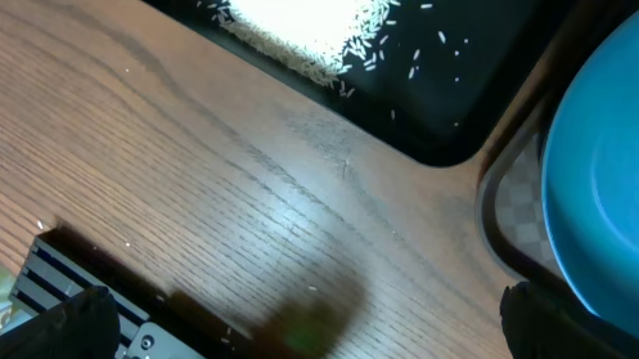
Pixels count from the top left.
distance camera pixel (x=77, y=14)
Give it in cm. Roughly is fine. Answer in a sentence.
The camera is separated from pixel (x=77, y=14) by 29 centimeters.
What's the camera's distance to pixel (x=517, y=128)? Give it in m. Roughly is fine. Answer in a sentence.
In this image, the depth of pixel (x=517, y=128) is roughly 0.25 meters.
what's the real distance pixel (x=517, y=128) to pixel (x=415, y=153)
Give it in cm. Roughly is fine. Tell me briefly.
Straight-line distance, pixel (x=517, y=128) to pixel (x=415, y=153): 6 centimeters.
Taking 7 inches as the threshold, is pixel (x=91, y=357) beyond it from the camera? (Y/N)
N
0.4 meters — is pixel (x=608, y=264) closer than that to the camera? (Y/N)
Y
